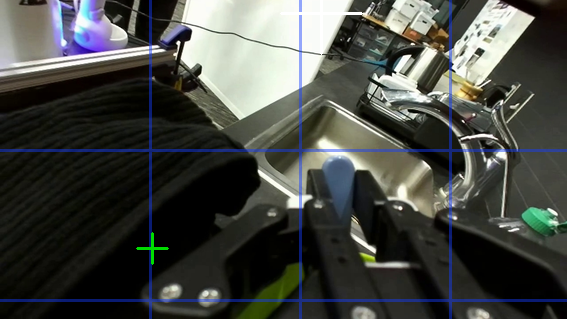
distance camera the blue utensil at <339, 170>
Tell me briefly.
Depth: 16.1 cm.

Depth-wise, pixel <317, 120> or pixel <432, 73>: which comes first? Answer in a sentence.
The closer one is pixel <317, 120>.

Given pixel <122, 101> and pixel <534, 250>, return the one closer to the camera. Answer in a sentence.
Pixel <534, 250> is closest.

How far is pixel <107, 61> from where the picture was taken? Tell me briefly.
53.9 cm.

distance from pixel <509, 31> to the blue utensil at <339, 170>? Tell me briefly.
Close to 316.6 cm.

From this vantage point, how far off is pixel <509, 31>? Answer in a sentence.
It's about 258.3 cm away.

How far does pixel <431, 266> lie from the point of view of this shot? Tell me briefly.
About 8.7 cm.

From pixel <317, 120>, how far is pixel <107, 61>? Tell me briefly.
About 58.1 cm, straight-line.

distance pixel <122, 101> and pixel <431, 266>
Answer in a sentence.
I'd say 19.6 cm.

